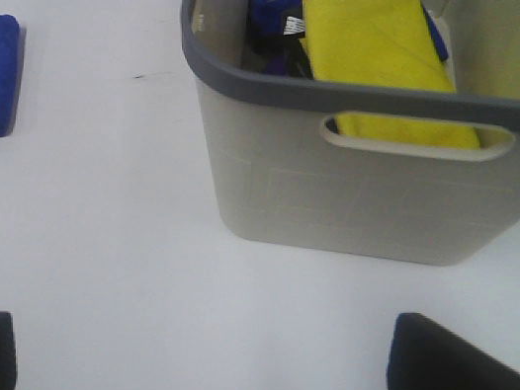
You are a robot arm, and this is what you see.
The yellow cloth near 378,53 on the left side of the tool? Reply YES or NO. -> NO
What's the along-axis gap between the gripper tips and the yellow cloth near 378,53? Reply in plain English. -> The forward offset of the yellow cloth near 378,53 from the gripper's fingertips along the approach axis is 362 millimeters.
